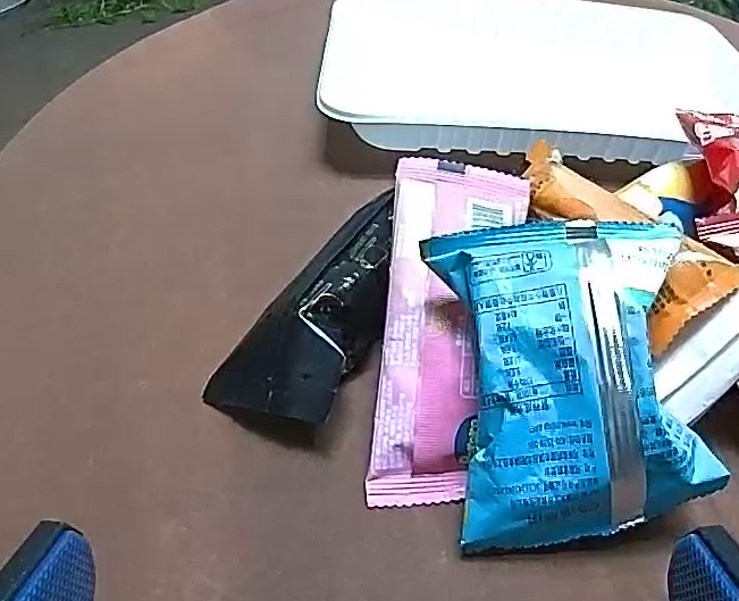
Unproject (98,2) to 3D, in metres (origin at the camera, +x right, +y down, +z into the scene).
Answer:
(-0.889, -0.981, 2.034)

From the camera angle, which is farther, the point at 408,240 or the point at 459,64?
the point at 459,64

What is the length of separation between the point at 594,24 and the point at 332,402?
40.8 cm

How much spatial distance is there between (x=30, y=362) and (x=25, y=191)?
135 millimetres

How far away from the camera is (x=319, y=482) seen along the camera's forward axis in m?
0.235

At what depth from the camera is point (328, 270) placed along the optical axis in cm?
25.9

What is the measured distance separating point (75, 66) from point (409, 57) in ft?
5.304

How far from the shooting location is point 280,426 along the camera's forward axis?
25.2cm

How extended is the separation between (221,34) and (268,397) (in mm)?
360

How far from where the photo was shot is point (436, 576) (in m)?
0.209

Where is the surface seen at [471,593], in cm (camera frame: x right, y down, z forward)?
(3.2, 9.1, 20.4)

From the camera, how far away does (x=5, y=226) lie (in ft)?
1.109

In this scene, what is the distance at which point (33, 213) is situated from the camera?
347mm

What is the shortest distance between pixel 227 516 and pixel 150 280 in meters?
0.129

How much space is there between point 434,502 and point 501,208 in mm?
108

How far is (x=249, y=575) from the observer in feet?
0.686

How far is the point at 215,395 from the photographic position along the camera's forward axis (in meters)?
0.255

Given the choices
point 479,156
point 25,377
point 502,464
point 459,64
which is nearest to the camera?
point 502,464

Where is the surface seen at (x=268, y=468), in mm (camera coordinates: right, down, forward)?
(-36, 59, 239)

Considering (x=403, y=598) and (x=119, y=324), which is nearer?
(x=403, y=598)

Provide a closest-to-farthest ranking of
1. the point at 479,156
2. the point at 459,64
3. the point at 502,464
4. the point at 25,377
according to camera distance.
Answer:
the point at 502,464
the point at 25,377
the point at 479,156
the point at 459,64

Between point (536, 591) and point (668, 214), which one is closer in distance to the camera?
point (536, 591)

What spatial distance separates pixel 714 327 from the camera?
0.758 ft
